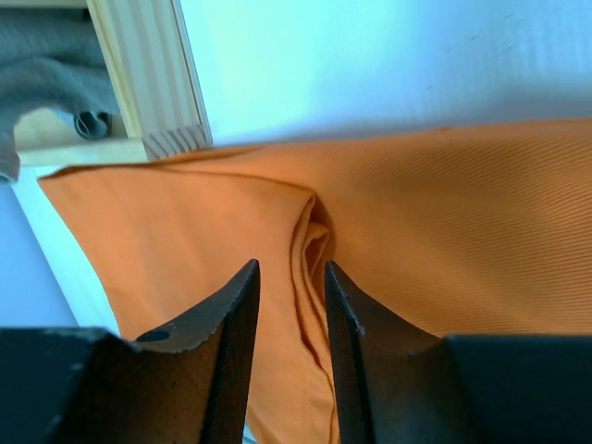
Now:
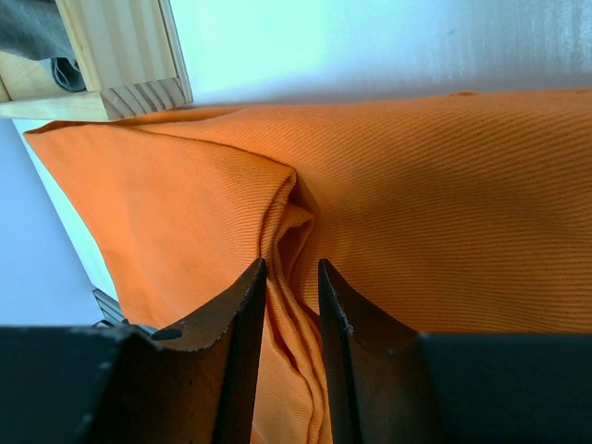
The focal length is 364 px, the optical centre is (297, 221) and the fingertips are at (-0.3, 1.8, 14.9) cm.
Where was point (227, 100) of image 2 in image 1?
[247, 141]
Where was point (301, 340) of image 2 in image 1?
[324, 338]
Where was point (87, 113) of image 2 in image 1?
[123, 156]
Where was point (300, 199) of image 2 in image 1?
[318, 216]
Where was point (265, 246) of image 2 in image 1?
[294, 255]
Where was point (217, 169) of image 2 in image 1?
[247, 197]
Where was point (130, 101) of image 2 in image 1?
[165, 144]
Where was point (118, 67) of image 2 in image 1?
[156, 117]
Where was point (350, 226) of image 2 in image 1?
[363, 237]
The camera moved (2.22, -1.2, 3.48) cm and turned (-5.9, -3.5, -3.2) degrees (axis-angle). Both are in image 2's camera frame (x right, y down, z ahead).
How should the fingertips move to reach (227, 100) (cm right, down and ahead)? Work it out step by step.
Same point in image 1: (247, 141)
Lens distortion: small
Without the rotation = (247, 141) rotated by (5.9, 3.5, 3.2) degrees = (274, 99)
Parallax in x = 274 − 227 = 47 px
Pixels from centre = 274 − 297 = -23 px
Depth = (focal length × move right − pixels from centre × move ahead) ÷ parallax = (364 × 2.22 − (-23) × 3.48) ÷ 47 = (808.08 − (-80.04)) ÷ 47 = 888.12 ÷ 47 = 18.9 cm
Right of the camera = (x − centre x) × depth ÷ focal length = (227 − 297) × 18.9 ÷ 364 = -3.6 cm
Down from the camera = (y − centre y) × depth ÷ focal length = (100 − 221) × 18.9 ÷ 364 = -6.3 cm
From the fingertips = (right, down, depth) − fingertips = (-3.6, -6.3, 18.9) − (-0.3, 1.8, 14.9) = (-3.3, -8.1, 4.0) cm
Between the fingers? no
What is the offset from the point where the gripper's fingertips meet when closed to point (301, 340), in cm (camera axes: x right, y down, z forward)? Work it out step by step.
Same point in image 1: (324, 338)
Lens distortion: small
Without the rotation = (324, 338) rotated by (5.9, 3.5, 3.2) degrees = (340, 300)
Parallax in y = 300 − 340 = -40 px
Pixels from centre = 300 − 221 = 79 px
Depth = (focal length × move down − pixels from centre × move ahead) ÷ parallax = (364 × (-1.2) − 79 × 3.48) ÷ (-40) = (-436.8 − 274.92) ÷ (-40) = -711.72 ÷ (-40) = 17.8 cm
Right of the camera = (x − centre x) × depth ÷ focal length = (301 − 297) × 17.8 ÷ 364 = 0.2 cm
Down from the camera = (y − centre y) × depth ÷ focal length = (340 − 221) × 17.8 ÷ 364 = 5.8 cm
From the fingertips = (right, down, depth) − fingertips = (0.2, 5.8, 17.8) − (-0.3, 1.8, 14.9) = (0.5, 4.0, 2.9) cm
Between the fingers? no
